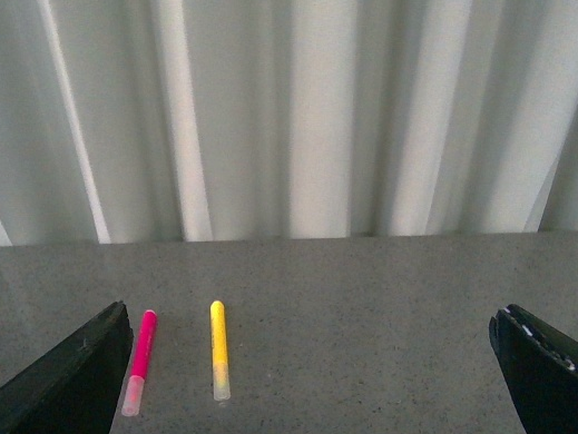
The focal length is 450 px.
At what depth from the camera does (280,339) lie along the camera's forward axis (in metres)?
0.48

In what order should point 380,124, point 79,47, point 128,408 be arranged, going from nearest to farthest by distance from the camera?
point 128,408 < point 79,47 < point 380,124

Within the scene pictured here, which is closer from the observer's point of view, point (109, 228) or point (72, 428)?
point (72, 428)

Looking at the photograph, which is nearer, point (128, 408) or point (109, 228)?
point (128, 408)

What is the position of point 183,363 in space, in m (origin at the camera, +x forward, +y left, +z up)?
(0.452, 0.109, -0.152)

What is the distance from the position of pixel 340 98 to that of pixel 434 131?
5.38 inches

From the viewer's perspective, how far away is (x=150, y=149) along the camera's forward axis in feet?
2.05

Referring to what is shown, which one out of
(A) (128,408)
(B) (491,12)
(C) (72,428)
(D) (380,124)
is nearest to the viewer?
(C) (72,428)

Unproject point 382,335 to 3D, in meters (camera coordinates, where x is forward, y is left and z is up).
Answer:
(0.494, -0.103, -0.131)

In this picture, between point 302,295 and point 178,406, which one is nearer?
point 178,406

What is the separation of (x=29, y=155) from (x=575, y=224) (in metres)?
0.83

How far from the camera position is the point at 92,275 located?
1.924 feet

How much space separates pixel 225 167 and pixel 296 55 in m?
0.18

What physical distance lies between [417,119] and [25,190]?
0.56 meters

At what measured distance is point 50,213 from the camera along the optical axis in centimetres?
66.8

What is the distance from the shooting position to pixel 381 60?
1.923ft

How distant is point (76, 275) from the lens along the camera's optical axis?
58.6 centimetres

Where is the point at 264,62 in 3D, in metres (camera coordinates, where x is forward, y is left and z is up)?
(0.572, 0.032, 0.199)

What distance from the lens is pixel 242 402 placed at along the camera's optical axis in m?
0.41

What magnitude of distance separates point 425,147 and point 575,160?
24.3 centimetres

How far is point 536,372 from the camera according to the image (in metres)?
0.09

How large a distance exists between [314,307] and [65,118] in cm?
40.7

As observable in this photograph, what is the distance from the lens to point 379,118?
2.068 ft
